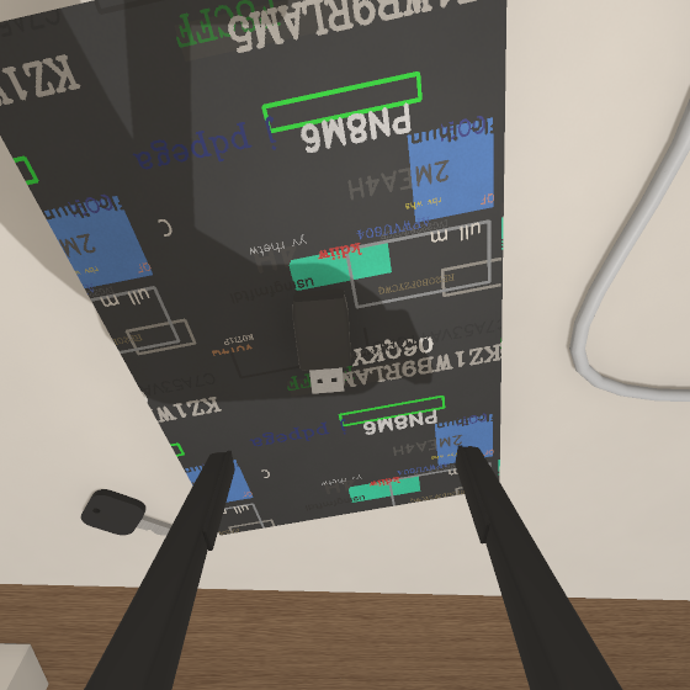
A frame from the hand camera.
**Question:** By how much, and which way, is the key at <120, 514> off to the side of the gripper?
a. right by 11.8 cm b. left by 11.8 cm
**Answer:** b

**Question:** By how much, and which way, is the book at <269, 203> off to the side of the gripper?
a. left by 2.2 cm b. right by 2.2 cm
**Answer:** a

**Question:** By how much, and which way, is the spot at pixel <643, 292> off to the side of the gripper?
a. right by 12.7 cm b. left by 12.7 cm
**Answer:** a

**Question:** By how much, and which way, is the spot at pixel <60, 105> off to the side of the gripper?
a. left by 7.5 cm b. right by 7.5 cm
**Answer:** a

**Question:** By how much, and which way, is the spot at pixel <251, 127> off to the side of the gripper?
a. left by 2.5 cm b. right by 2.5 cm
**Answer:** a

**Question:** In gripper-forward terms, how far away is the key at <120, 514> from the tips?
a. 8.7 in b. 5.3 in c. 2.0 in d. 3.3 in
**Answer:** c

